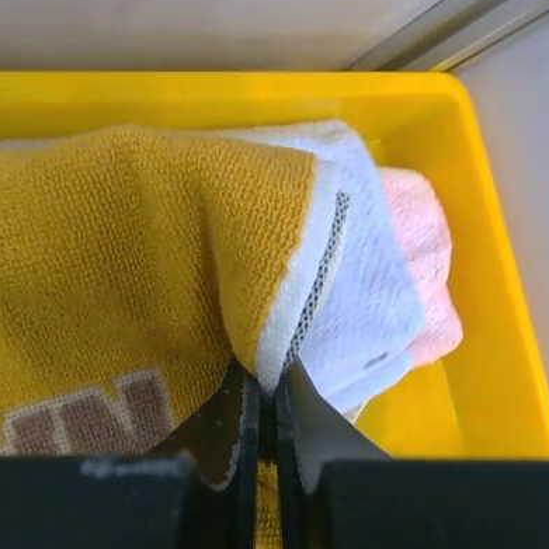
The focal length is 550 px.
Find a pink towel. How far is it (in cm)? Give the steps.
Location: (426, 233)
Edge pixels: (410, 170), (440, 357)
Span in the image = √((440 - 410)² + (357 - 170)²) = 189 px
Physical span ≈ 10.8 cm
Depth = focal length · physical span / span in the image = 550 · 10.8 / 189 = 31.4 cm
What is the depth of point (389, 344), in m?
0.264
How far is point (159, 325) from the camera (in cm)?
14.4
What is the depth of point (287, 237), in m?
0.119
